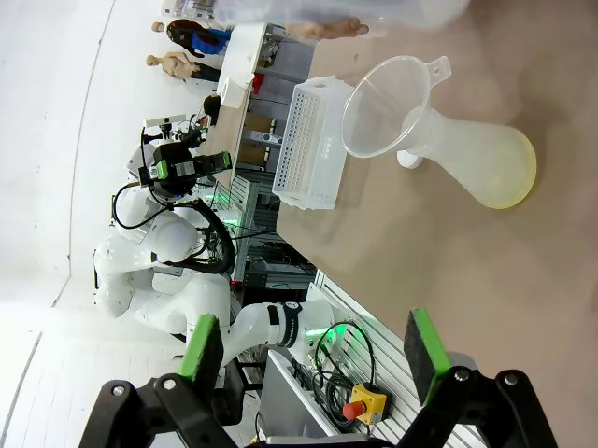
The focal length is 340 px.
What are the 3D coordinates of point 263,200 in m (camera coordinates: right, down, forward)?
(-0.212, -0.165, 1.936)

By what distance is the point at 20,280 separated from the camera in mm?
3566

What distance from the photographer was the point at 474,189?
34.2 cm

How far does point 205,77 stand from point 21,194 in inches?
120.75

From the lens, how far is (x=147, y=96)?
3937mm

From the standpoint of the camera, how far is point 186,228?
0.669 meters

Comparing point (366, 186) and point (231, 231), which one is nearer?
point (366, 186)

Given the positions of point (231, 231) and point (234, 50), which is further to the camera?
point (234, 50)

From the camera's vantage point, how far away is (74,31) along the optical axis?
10.450ft

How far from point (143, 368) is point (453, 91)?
3586mm

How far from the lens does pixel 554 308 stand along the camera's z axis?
28.8 centimetres

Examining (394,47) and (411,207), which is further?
(394,47)

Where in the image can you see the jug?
(354,10)

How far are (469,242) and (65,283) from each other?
514.7 centimetres

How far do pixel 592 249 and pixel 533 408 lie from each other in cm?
30.3

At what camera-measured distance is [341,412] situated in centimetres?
80.3

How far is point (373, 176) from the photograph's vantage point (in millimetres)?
617

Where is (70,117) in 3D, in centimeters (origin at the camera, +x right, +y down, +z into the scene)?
(-303.5, -147.3, 355.9)
